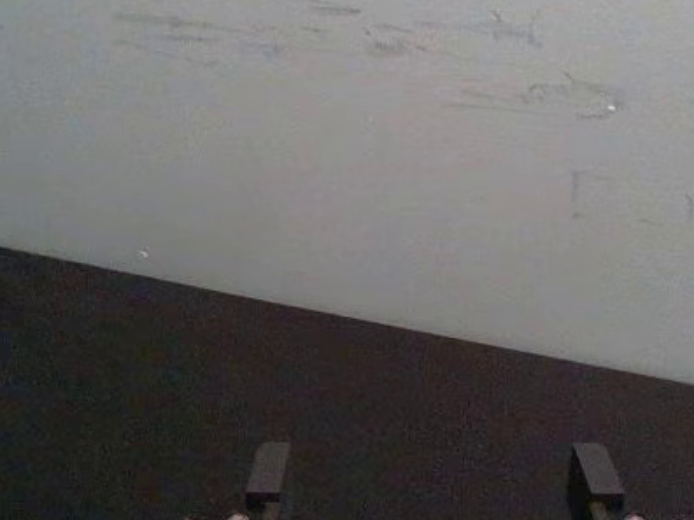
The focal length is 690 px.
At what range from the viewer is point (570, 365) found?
0.394m

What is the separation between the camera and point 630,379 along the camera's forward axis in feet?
1.270

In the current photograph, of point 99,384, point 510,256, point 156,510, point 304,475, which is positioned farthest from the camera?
point 510,256

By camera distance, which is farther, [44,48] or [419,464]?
[44,48]

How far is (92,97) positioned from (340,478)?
0.261 meters

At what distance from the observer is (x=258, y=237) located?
0.427 metres

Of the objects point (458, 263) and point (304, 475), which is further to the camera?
point (458, 263)

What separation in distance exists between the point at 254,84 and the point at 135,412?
18.3 cm

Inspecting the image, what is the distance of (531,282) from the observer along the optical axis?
1.305 ft

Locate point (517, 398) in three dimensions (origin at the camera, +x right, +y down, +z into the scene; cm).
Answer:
(9.2, 7.4, 36.6)

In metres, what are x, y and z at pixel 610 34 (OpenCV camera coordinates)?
(0.130, -0.111, 0.328)

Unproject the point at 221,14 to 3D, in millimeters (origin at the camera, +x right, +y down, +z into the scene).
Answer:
(-66, -131, 371)

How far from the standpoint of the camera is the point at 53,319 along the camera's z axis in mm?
395

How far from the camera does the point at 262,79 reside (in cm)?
38.2

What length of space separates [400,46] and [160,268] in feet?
0.695

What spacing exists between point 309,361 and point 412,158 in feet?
0.412

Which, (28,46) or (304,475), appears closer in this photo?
(304,475)

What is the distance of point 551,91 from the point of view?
347 millimetres

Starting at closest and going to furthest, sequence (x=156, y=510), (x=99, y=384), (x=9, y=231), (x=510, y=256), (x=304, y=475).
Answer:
1. (x=156, y=510)
2. (x=304, y=475)
3. (x=99, y=384)
4. (x=510, y=256)
5. (x=9, y=231)

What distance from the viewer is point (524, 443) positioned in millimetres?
338

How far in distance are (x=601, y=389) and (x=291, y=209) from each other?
0.206 metres

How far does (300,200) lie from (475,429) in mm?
165

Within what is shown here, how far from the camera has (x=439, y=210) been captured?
0.392 meters
